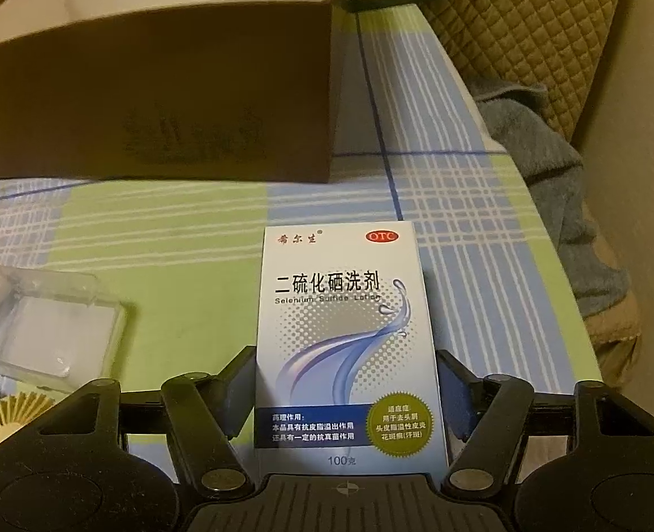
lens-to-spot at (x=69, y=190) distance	26.3 centimetres.
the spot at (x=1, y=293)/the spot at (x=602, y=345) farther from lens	The spot at (x=602, y=345).
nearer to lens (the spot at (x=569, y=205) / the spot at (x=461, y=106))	The spot at (x=461, y=106).
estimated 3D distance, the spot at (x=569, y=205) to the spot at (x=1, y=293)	68.4 centimetres.
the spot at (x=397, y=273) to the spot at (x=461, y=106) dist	21.6 centimetres.
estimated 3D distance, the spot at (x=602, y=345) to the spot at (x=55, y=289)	71.2 centimetres.
